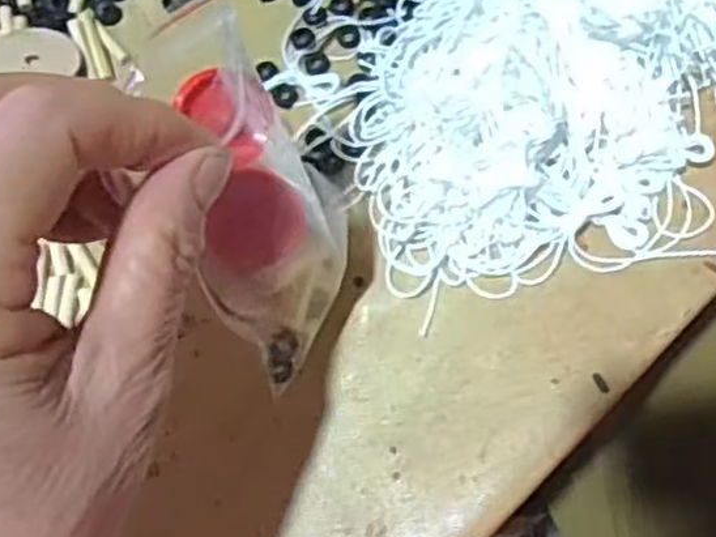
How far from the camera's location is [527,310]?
305 mm

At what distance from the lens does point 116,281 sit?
0.198m

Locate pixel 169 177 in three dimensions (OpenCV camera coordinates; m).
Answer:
(-0.043, -0.021, 0.203)

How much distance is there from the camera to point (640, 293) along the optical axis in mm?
299

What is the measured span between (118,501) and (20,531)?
0.91 inches

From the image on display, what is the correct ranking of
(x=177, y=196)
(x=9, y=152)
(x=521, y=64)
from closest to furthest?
(x=9, y=152)
(x=177, y=196)
(x=521, y=64)

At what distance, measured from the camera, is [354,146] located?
327 millimetres

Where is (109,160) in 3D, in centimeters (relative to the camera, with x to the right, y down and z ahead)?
(-5.3, -2.4, 19.0)

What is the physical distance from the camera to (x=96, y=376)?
0.189 meters

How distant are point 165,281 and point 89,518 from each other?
0.171ft

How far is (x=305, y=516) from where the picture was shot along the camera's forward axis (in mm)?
298

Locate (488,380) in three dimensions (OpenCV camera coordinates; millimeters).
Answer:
(47, 40, 300)

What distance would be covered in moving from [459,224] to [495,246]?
0.052ft

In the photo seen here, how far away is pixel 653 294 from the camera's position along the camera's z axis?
0.298 meters

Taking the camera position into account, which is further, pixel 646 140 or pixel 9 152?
pixel 646 140

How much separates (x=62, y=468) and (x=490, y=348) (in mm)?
162

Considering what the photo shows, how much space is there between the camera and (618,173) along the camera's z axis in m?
0.306

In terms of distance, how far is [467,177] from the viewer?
308 mm

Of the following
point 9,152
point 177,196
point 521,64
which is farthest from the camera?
point 521,64

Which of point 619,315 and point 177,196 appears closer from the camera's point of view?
point 177,196

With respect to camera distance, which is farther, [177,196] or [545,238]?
[545,238]

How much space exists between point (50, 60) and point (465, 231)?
17.9cm

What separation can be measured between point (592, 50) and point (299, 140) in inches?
4.67
